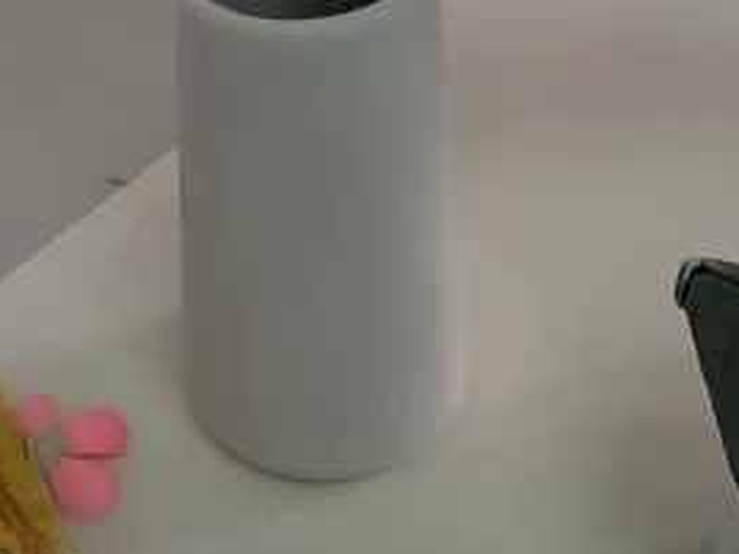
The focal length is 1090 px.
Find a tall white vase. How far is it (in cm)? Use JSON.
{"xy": [315, 177], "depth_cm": 23.7}
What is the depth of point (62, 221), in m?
0.391
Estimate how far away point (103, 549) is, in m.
0.287
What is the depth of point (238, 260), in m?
0.255
